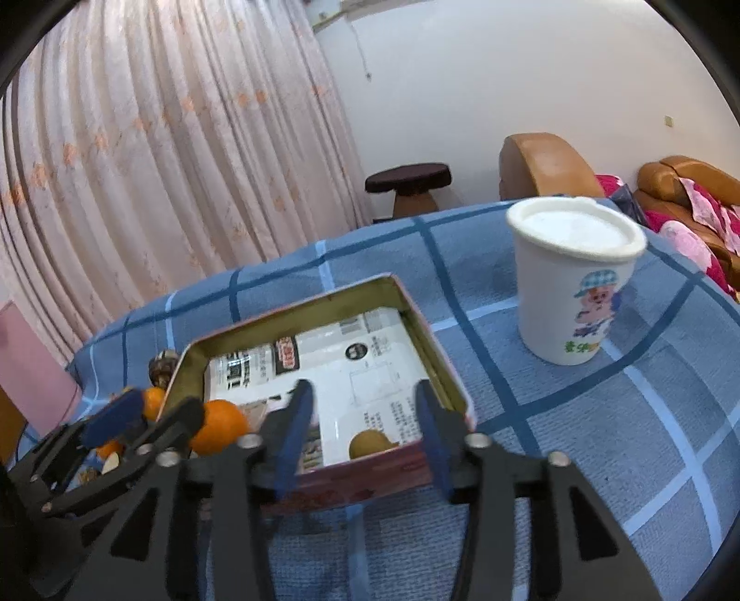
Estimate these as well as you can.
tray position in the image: (430, 338)
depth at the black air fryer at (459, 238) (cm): not in view
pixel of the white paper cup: (571, 287)
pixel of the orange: (220, 426)
